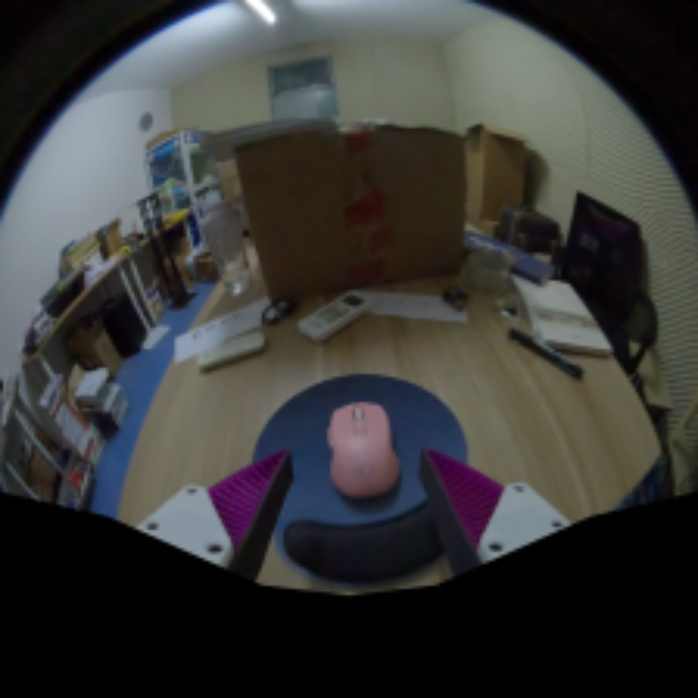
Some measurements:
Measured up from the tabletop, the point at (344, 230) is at 12.7 centimetres.
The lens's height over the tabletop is 26.1 centimetres.
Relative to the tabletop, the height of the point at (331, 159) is 26.0 centimetres.
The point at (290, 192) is 21.3 centimetres above the tabletop.
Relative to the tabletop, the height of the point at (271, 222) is 16.7 centimetres.
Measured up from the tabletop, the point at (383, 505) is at 0.0 centimetres.
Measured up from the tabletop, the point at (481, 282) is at 2.1 centimetres.
